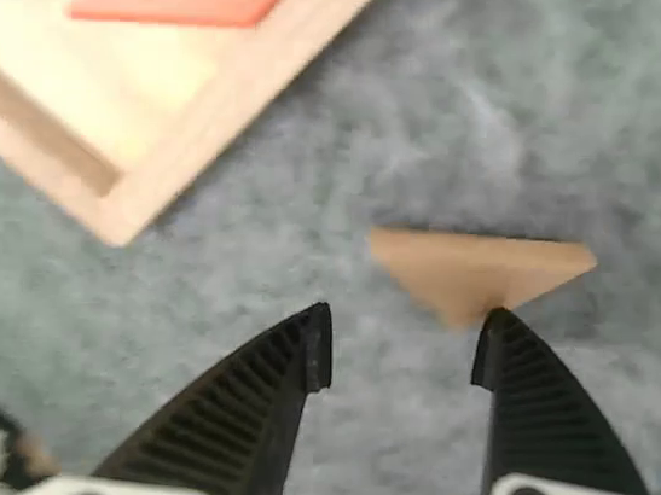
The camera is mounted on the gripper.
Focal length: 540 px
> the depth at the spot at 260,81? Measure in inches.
4.0 inches
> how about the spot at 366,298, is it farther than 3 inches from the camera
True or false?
true
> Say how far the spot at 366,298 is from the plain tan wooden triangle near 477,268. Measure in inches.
1.3 inches
